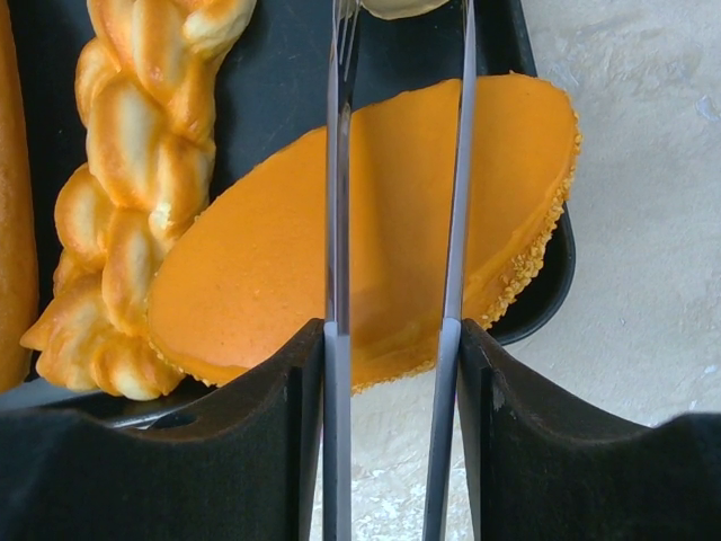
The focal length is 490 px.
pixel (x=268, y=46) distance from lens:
235 mm
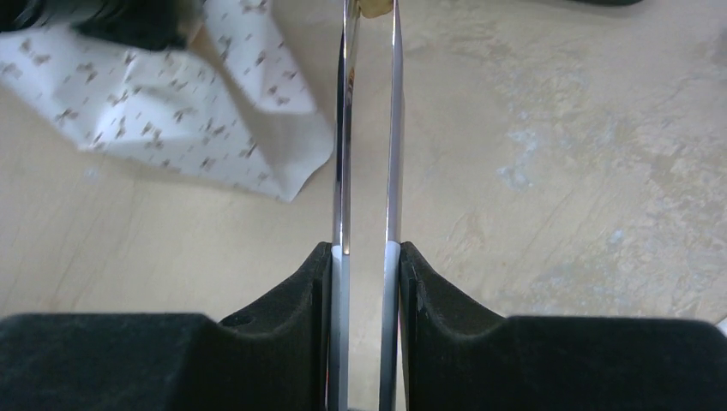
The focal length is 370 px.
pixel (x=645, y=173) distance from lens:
347 mm
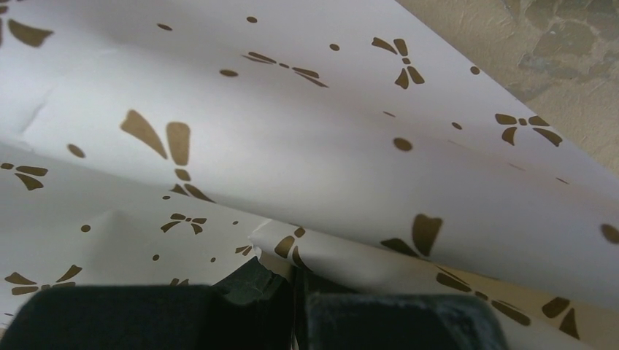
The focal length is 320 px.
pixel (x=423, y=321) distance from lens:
31 mm
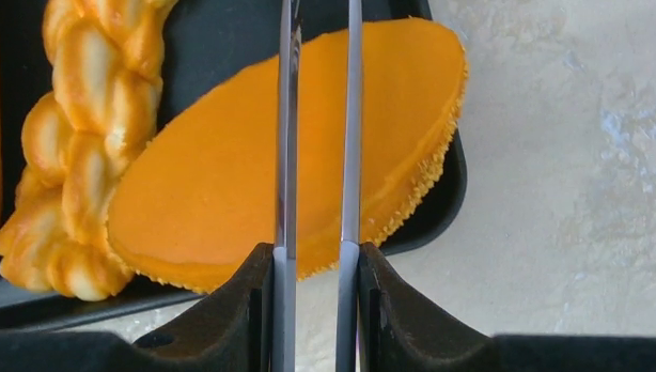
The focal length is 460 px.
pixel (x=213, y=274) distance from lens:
191 mm
